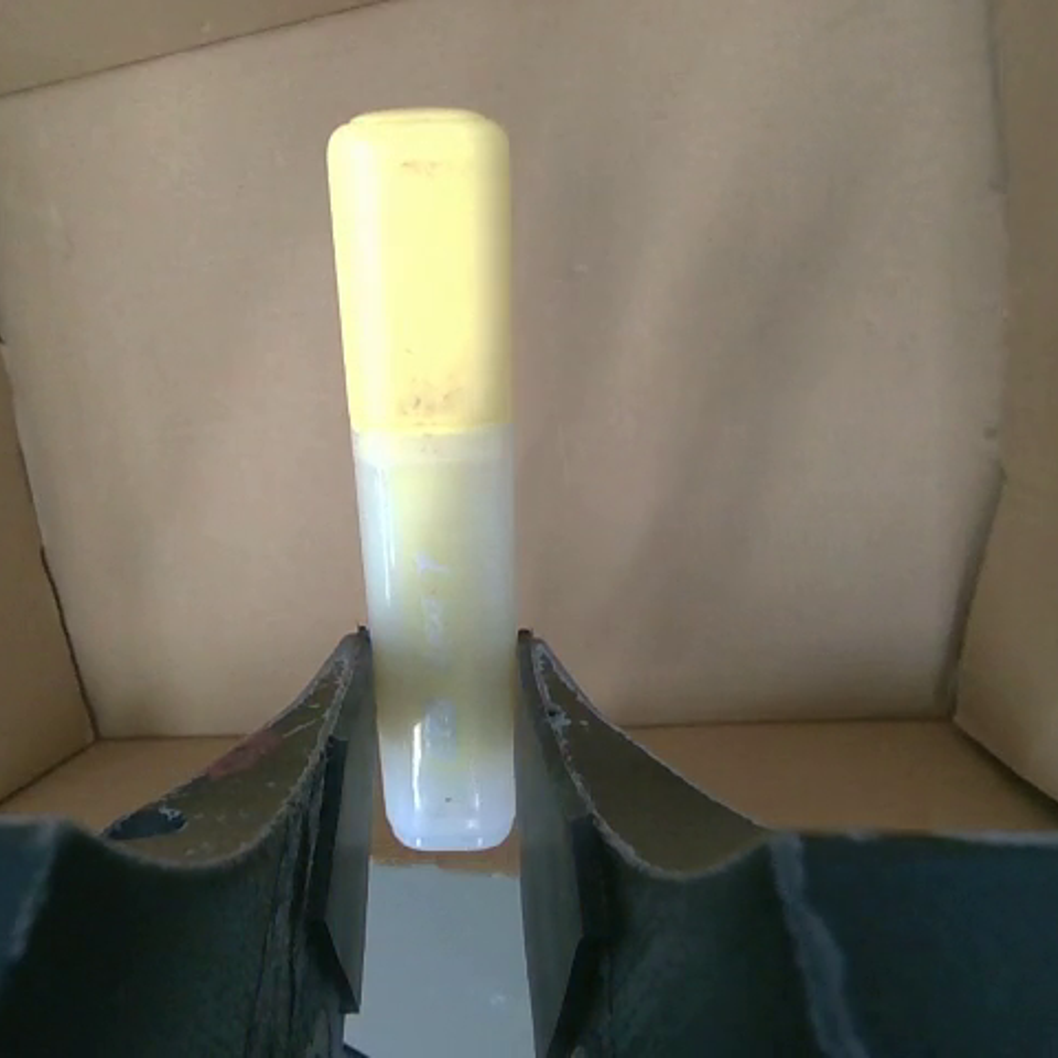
If one sentence says the paper box near (849,252) is not left of centre and another says the paper box near (849,252) is not right of centre, which sentence is wrong, the first or the second?
Answer: the second
Rotating the image by a half turn, which half holds the paper box near (849,252), right or left?
Answer: left
